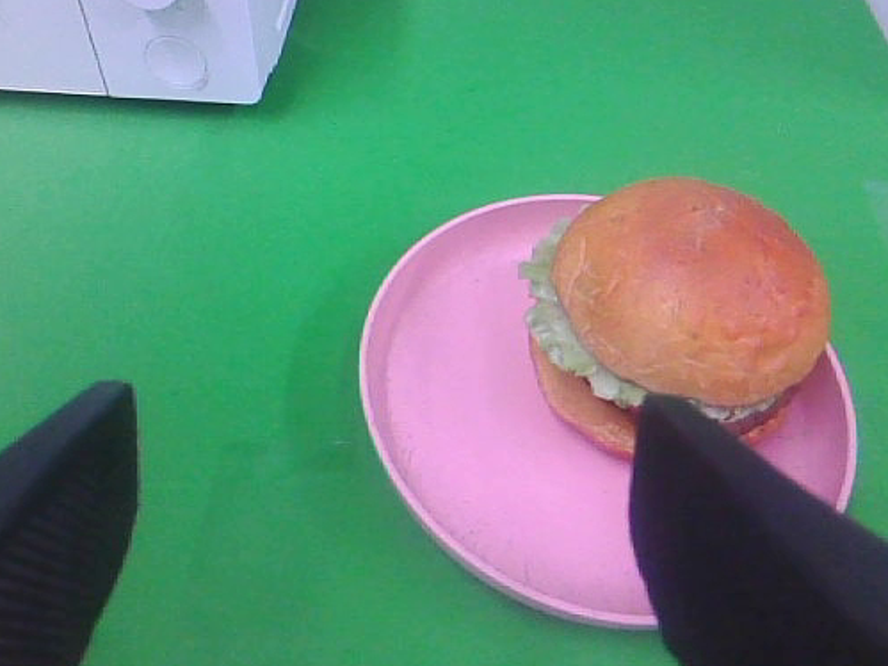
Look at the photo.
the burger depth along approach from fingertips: 7.5in.
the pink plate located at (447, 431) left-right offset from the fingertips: 1.1in right.
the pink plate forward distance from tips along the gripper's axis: 9.1in.
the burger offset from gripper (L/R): 4.4in right.
